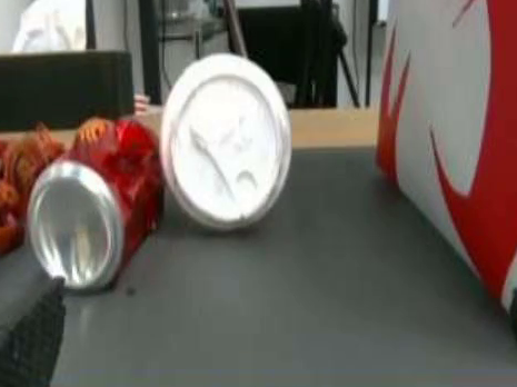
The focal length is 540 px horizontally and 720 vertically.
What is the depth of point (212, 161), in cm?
36.2
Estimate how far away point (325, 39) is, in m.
2.131
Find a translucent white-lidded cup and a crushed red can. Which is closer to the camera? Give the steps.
Translucent white-lidded cup: at (226, 122), depth ≈ 35.8 cm
Crushed red can: at (96, 202), depth ≈ 29.3 cm
Comparison: 29.3 < 35.8
Answer: crushed red can
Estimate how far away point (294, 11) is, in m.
2.572
